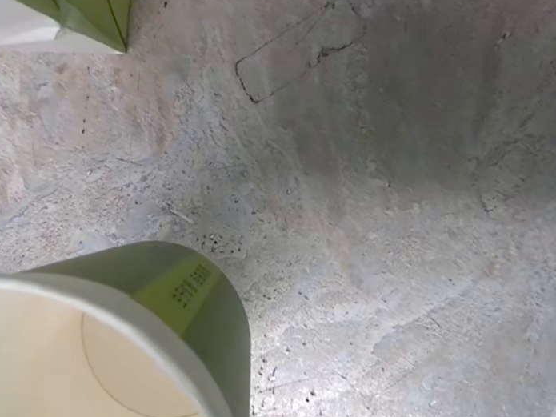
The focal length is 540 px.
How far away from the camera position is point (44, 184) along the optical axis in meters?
0.242

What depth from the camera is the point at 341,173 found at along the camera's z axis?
22.8 centimetres

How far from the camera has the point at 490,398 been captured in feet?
0.750

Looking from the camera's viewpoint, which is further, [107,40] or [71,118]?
[71,118]

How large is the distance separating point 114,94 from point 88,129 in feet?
0.063

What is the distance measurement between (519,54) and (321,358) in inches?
5.51

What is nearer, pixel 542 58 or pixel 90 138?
pixel 542 58

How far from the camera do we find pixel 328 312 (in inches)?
9.16

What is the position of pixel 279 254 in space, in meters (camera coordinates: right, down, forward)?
(0.000, 0.019, 0.233)

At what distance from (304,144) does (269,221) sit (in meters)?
0.034

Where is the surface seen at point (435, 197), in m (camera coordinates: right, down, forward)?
(0.063, -0.004, 0.225)

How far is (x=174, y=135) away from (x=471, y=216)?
5.03 inches

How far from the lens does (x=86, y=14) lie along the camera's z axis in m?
0.193

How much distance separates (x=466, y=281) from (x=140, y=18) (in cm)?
17.2

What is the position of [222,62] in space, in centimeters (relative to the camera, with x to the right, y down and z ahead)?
(-2.4, -5.8, 22.9)

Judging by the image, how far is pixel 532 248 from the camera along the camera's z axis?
0.222 meters

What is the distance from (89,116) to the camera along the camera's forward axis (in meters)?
0.237

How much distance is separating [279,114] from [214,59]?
3.6 cm

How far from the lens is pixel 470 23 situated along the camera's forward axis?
0.218m

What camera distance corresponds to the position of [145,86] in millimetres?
234
